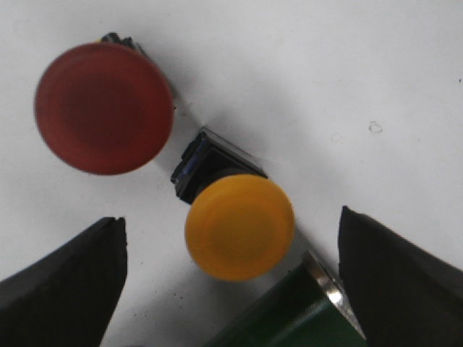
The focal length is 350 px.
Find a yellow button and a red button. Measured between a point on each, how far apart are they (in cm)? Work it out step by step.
Yellow button: pixel (240, 220), depth ≈ 11.8 cm
Red button: pixel (105, 106), depth ≈ 10.1 cm
Difference across the image ≈ 5.3 cm
Depth difference = 11.8 - 10.1 = 1.7 cm
Straight-line distance = √(difference across the image² + depth difference²) = √(5.3² + 1.7²) = 5.6 cm
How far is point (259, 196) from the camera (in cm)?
11.7
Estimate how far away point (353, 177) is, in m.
0.209
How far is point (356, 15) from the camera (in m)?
0.184
